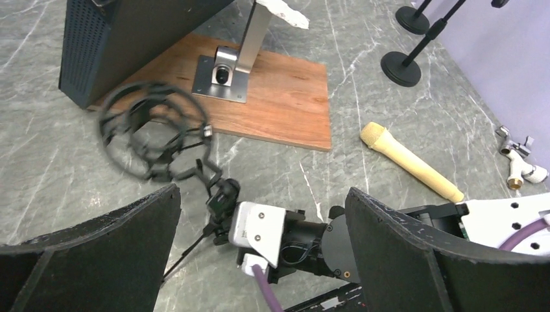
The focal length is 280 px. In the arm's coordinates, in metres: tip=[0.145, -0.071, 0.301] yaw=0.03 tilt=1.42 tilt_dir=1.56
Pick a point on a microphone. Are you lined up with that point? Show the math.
Microphone: pixel (377, 138)
Where the gripper would land, going straight down: (232, 241)
Gap right in the image ≈ 0.273 m
Gap up in the image ≈ 0.242 m
Image right, in the arm's axes = (cos(yaw), sin(yaw)) = (cos(0.03), sin(0.03)) = (1.000, 0.030)
Image up, in the arm's axes = (-sin(yaw), cos(yaw)) = (-0.030, 1.000)
Move = gap right × image right + gap up × image up = 0.273 × (1.000, 0.030) + 0.242 × (-0.030, 1.000) = (0.266, 0.250) m
Target = tip + move = (0.145, -0.071) + (0.266, 0.250) = (0.411, 0.179) m
Length of the move = √(0.266² + 0.250²) = 0.365 m
Lined up (within 0.02 m)? 0.365 ≥ 0.02, so no
